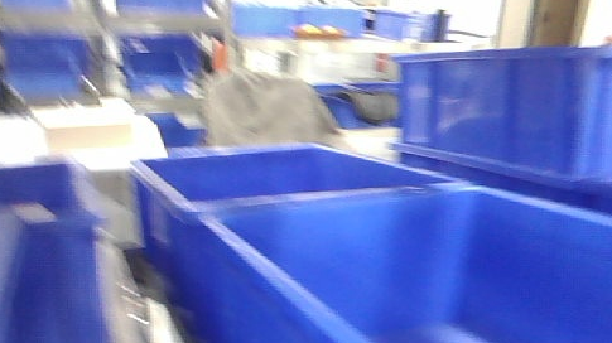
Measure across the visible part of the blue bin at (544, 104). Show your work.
True span ≈ 16.0 cm
Edge pixels: (543, 48), (546, 172)
Span in pixels = √((546 - 543)² + (172 - 48)²) = 124 px
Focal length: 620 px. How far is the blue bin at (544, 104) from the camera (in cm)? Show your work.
Depth = focal length · true span / span in pixels = 620 · 16.0 / 124 = 80.0 cm
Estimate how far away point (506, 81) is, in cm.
87.6
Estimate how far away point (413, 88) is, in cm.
107.5
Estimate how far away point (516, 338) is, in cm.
64.5
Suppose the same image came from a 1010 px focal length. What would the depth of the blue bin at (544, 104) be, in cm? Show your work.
Depth = focal length · true span / span in pixels = 1010 · 16.0 / 124 = 130.3 cm
